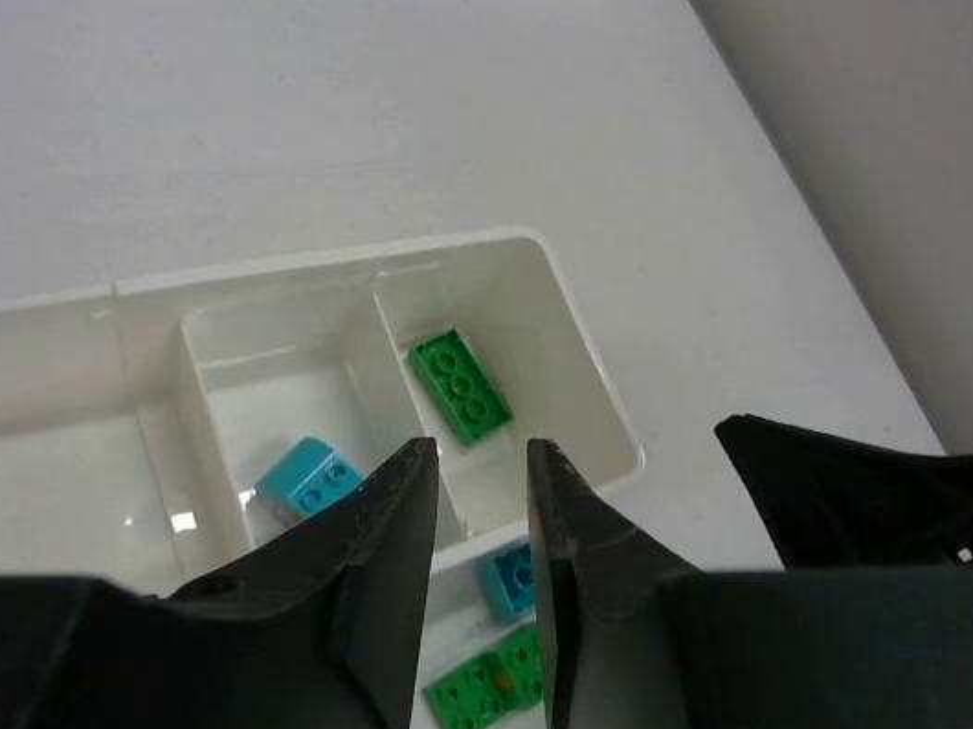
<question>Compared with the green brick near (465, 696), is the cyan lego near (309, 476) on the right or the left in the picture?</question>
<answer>Left</answer>
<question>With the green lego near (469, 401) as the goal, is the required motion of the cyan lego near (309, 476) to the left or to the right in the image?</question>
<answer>Right</answer>
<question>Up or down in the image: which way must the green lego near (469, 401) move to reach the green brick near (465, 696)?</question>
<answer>Down</answer>
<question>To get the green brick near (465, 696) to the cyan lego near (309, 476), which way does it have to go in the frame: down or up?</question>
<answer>Up</answer>
